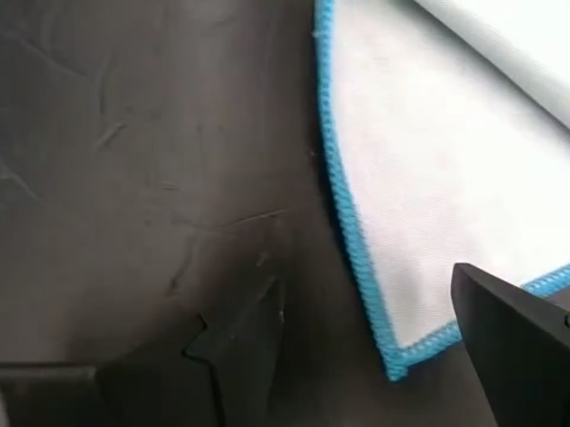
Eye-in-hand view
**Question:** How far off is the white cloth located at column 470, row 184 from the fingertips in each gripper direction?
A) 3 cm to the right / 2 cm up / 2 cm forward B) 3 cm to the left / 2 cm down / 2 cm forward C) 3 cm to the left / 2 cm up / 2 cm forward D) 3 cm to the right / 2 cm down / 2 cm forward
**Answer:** A

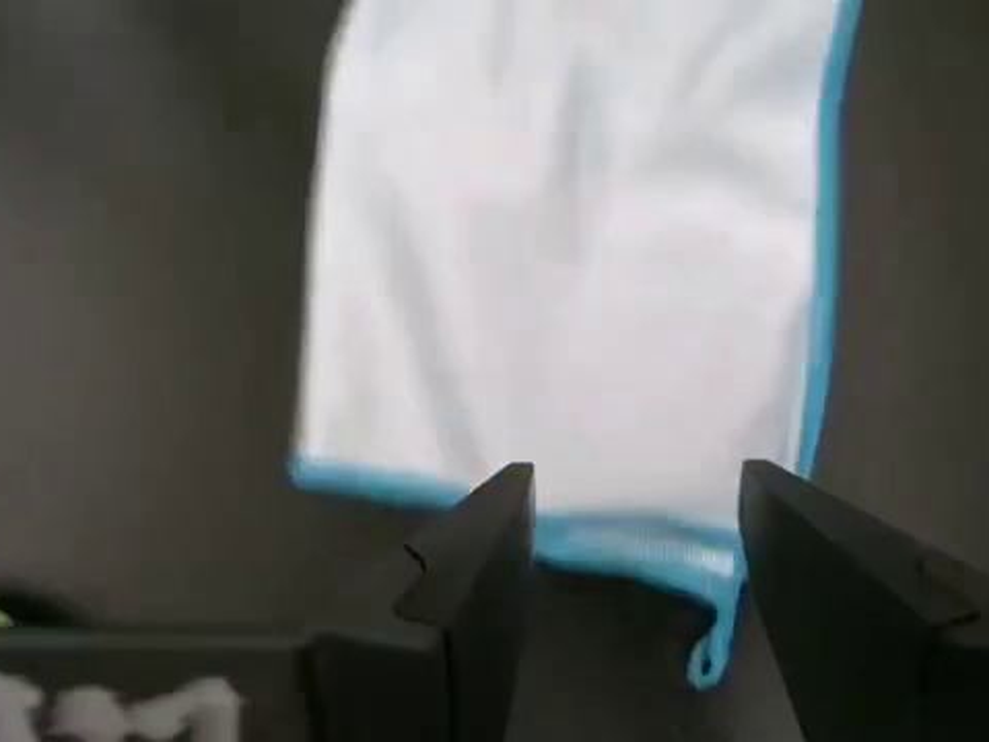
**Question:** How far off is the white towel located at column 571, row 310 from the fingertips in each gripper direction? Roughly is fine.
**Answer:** 1 cm to the left / 0 cm up / 10 cm forward

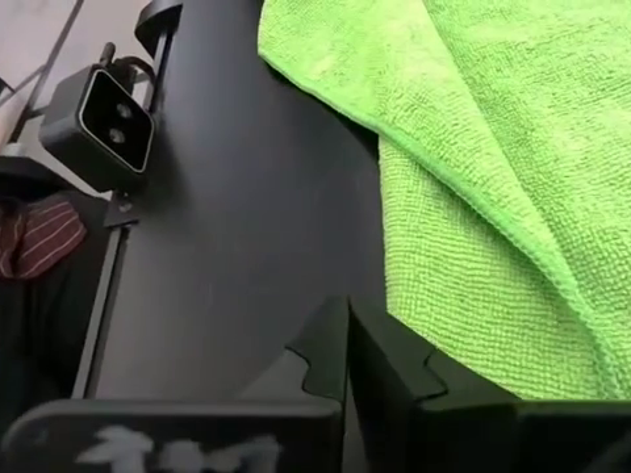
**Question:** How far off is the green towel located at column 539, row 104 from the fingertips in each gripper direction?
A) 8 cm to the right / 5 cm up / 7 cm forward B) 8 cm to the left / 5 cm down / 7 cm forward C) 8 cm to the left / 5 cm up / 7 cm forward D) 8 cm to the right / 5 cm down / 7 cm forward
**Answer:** A

